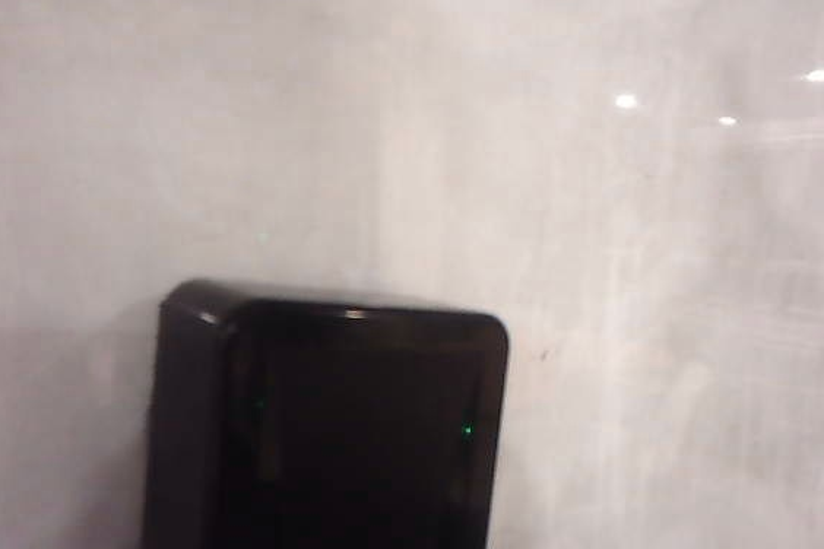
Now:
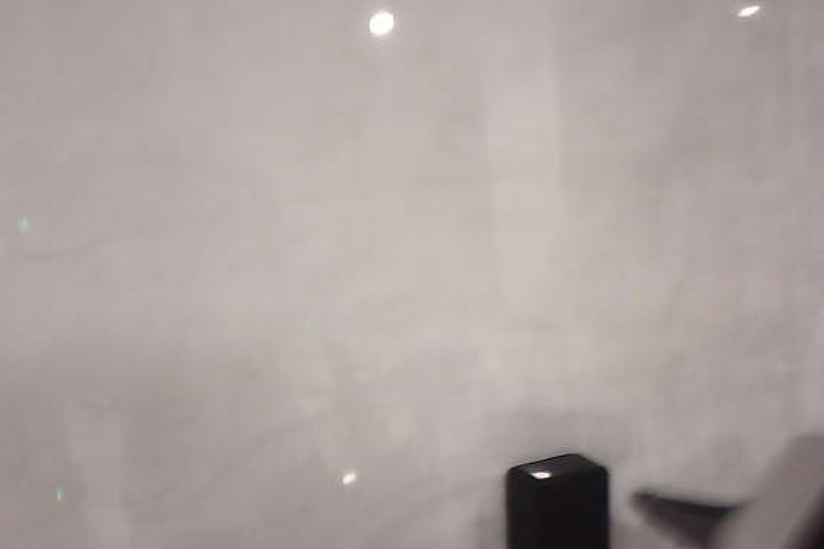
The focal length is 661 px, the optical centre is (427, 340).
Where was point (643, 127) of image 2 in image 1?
out of view
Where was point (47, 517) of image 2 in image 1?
out of view
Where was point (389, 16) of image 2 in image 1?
out of view
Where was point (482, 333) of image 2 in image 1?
out of view
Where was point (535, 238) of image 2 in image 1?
out of view
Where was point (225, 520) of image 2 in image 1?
out of view
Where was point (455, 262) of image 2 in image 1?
out of view
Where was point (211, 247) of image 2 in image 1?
out of view
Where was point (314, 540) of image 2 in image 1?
out of view
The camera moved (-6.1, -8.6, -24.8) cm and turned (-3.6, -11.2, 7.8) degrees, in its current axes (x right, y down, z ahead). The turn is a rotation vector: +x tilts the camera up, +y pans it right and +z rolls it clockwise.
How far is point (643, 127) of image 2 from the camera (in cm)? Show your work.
In image 1: out of view, so can't triangulate
Depth by eye ≈ 35.7 cm
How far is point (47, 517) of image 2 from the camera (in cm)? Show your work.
In image 1: out of view, so can't triangulate
Depth by eye ≈ 26.2 cm
